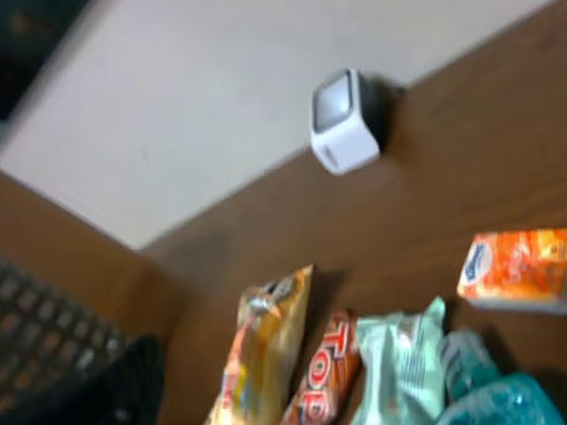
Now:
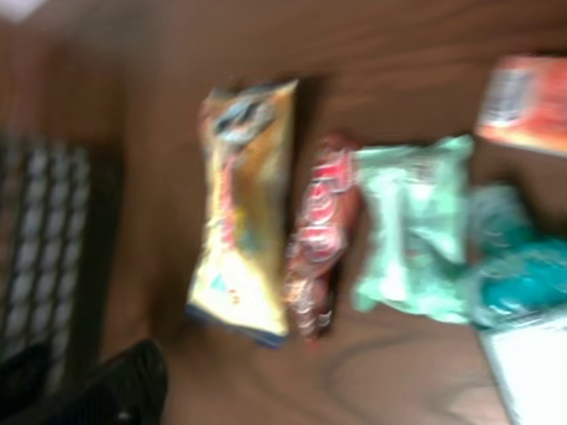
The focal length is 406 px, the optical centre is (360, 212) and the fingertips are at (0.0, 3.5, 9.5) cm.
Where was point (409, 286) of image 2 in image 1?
out of view
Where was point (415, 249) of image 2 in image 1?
[397, 402]
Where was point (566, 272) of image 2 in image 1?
[526, 404]
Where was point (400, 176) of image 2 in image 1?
[386, 329]
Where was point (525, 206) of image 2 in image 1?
[488, 351]
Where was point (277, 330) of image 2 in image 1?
out of view
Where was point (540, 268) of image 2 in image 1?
[503, 403]
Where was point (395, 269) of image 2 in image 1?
[374, 417]
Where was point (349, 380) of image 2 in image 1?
out of view
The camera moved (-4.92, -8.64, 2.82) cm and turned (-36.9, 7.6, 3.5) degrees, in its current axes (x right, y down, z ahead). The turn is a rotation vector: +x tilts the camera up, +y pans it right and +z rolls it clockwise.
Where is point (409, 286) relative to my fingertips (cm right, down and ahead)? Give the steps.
Match in image 1: out of view, so can't triangulate
Estimated depth ≈ 25.8 cm
Right of the camera = (x - centre x) * depth / focal length = (409 - 360) * 25.8 / 406 = 3.1 cm
Down from the camera = (y - centre y) * depth / focal length = (286 - 212) * 25.8 / 406 = 4.7 cm
Offset = (right, down, depth) - fingertips = (3.1, 4.7, 25.8) - (0.0, 3.5, 9.5) = (3.1, 1.2, 16.3) cm
Between the fingers? no
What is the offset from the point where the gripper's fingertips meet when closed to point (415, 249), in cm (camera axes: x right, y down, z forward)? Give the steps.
Match in image 1: (397, 402)
Lens distortion: small
Corrected for the turn = (397, 402) rotated by (36.9, -7.6, -3.5) degrees = (343, 126)
Shift in y = 126 - 249 = -123 px
Pixels from centre = 126 - 212 = -86 px
Depth = (focal length * move down - pixels from centre * move ahead) / shift = (406 * (-8.64) - (-86) * 2.82) / (-123) = (-3507.84 - (-242.52)) / (-123) = -3265.32 / (-123) = 26.5 cm
Right of the camera = (x - centre x) * depth / focal length = (415 - 360) * 26.5 / 406 = 3.6 cm
Down from the camera = (y - centre y) * depth / focal length = (249 - 212) * 26.5 / 406 = 2.4 cm
Offset = (right, down, depth) - fingertips = (3.6, 2.4, 26.5) - (0.0, 3.5, 9.5) = (3.6, -1.1, 17.0) cm
Between the fingers? no
